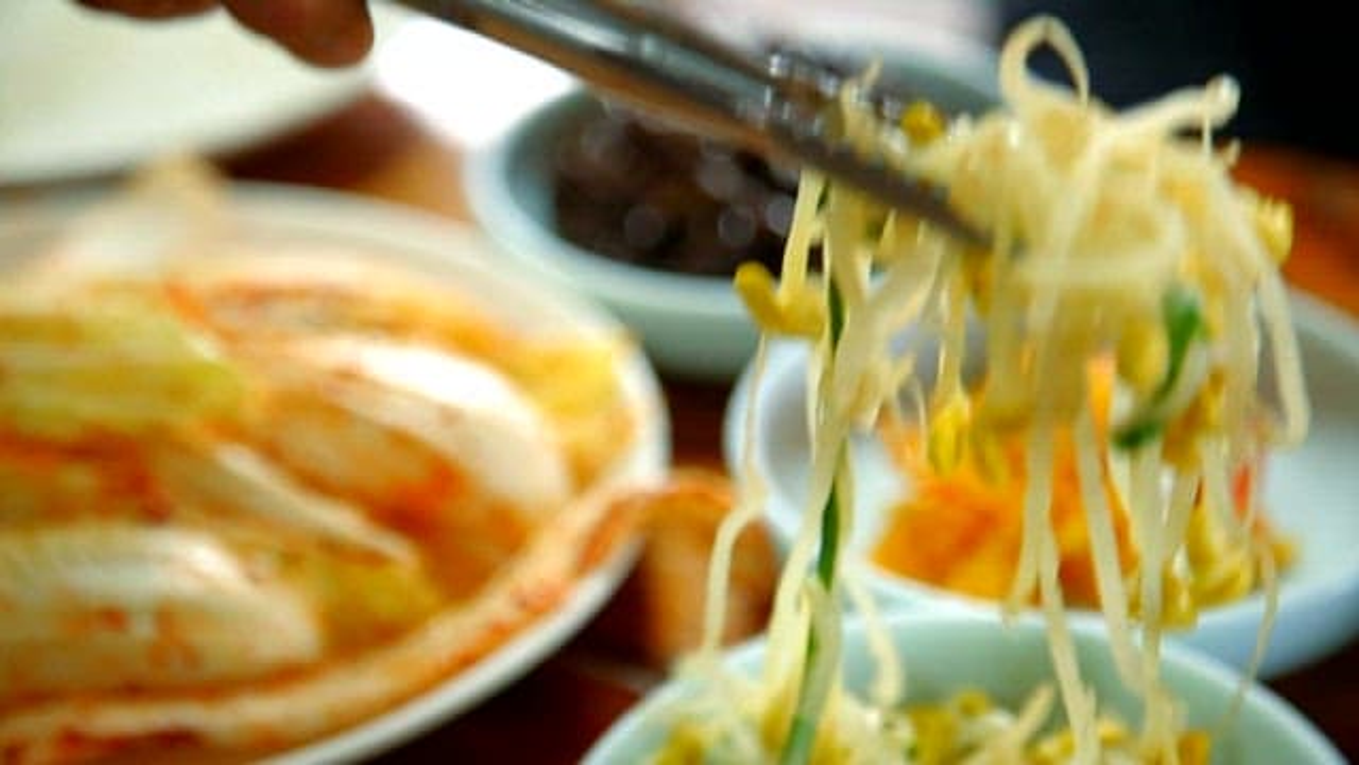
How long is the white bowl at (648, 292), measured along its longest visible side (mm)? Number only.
110
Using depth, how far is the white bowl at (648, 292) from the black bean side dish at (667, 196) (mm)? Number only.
45
